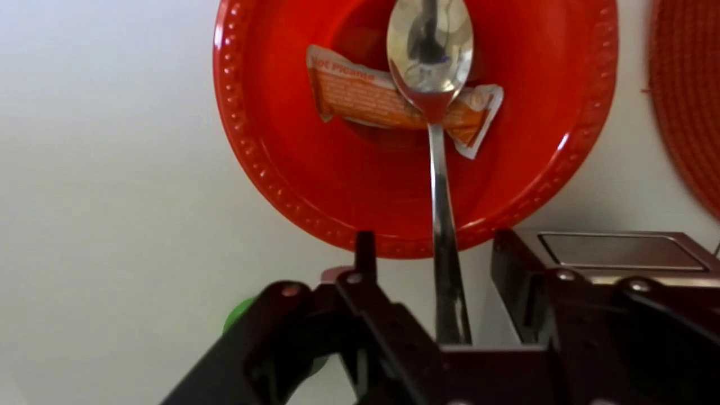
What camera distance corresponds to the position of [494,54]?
0.19 m

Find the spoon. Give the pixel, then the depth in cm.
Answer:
(440, 174), 17.8 cm

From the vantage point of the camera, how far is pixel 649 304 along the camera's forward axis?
0.359ft

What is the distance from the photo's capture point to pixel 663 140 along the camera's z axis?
20.8cm

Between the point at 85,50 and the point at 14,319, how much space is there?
0.643ft

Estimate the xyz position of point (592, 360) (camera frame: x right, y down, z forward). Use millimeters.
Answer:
(45, 30, 81)

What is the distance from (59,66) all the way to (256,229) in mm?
123

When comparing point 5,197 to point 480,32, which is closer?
point 480,32

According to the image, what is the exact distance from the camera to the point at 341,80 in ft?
0.59

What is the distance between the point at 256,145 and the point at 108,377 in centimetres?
24.3

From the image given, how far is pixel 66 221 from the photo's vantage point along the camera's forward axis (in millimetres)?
239

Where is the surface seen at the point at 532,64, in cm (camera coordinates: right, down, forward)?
(7.6, -6.3, 18.4)

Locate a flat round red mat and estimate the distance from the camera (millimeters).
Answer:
[694,85], 195 millimeters

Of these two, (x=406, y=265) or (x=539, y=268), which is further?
(x=406, y=265)

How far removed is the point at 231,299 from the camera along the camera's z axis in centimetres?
26.2

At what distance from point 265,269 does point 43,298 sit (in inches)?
5.82

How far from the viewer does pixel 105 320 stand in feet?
0.89

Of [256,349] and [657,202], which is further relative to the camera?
[657,202]

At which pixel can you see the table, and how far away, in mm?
(112, 169), 223 mm

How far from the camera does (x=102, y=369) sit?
29.4 centimetres

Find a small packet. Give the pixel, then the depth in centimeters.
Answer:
(365, 95), 18.4 centimeters

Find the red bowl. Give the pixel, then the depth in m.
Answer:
[315, 192], 0.178 m
